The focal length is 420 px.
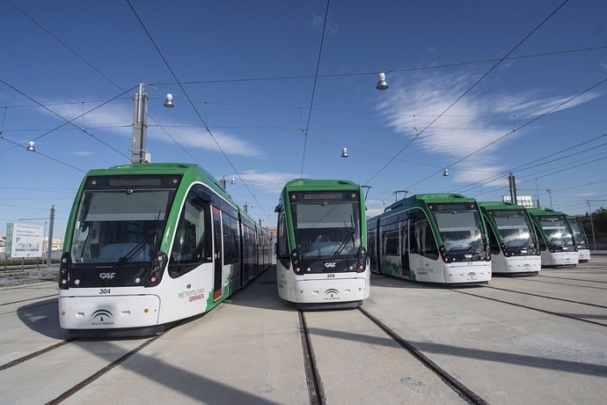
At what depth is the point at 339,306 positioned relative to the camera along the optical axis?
9.68 m

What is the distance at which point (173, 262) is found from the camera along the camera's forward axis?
7.43 m

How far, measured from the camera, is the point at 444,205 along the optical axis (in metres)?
14.4

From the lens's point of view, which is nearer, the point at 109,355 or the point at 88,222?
the point at 109,355

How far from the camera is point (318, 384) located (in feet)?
15.3

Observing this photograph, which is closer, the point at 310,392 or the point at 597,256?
the point at 310,392

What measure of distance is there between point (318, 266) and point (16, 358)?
573 centimetres

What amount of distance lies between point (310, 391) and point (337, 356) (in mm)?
1440

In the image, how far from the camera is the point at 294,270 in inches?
375

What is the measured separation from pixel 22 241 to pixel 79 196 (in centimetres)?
2928

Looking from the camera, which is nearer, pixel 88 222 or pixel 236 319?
pixel 88 222

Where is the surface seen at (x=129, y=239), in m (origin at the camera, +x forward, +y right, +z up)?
(7.32, -3.05, -0.64)

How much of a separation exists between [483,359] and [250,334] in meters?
3.90

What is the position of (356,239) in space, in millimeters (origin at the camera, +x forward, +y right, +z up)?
(9898, 1263, -887)

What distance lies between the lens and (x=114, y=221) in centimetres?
746

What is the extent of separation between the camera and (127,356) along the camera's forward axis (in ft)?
19.9

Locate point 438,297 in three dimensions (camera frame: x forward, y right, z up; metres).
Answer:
(11.61, 3.76, -2.63)

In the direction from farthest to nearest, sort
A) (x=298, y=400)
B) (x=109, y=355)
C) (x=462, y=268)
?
1. (x=462, y=268)
2. (x=109, y=355)
3. (x=298, y=400)

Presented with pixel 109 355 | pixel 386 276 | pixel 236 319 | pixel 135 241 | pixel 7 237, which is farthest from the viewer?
pixel 7 237

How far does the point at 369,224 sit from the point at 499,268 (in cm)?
764

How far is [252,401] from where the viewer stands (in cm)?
421

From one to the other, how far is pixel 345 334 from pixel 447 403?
3.30 meters

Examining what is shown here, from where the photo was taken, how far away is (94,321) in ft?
22.5
